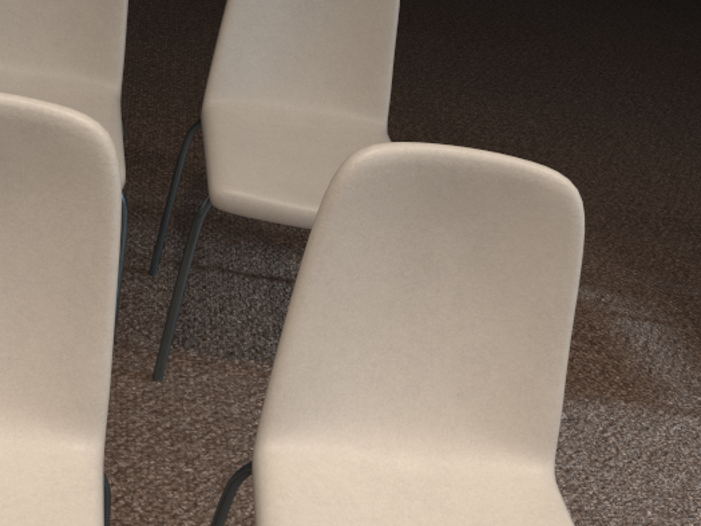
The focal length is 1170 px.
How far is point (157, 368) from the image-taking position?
2509 millimetres

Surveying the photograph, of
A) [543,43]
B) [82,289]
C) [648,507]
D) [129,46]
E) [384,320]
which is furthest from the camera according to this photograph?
[543,43]

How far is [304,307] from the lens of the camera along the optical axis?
1615mm

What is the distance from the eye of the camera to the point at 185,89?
3.90 metres

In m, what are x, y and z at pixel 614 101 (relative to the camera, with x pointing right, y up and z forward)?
(1.09, 0.66, 4.79)

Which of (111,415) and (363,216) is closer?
(363,216)

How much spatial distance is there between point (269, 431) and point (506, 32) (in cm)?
396

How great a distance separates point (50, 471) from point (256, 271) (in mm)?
1483

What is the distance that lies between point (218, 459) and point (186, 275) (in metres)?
0.36

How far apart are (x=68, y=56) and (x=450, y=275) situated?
4.08 feet

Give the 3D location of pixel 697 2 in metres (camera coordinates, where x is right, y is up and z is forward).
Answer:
(2.05, 1.52, 6.74)

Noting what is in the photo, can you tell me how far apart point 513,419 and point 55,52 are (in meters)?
1.37

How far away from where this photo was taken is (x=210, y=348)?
2.66m

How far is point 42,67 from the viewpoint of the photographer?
2.55 m

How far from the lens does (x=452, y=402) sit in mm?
1739

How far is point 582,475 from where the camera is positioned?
257cm

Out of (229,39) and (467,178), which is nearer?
(467,178)

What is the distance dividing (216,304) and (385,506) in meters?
1.25

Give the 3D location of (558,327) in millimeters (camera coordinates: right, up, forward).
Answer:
(293, -88, 1696)

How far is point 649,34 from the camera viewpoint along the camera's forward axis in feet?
19.2

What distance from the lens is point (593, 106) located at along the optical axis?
4668mm

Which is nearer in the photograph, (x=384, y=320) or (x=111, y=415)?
(x=384, y=320)

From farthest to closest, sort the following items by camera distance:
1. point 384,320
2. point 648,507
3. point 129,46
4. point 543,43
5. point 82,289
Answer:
point 543,43, point 129,46, point 648,507, point 384,320, point 82,289
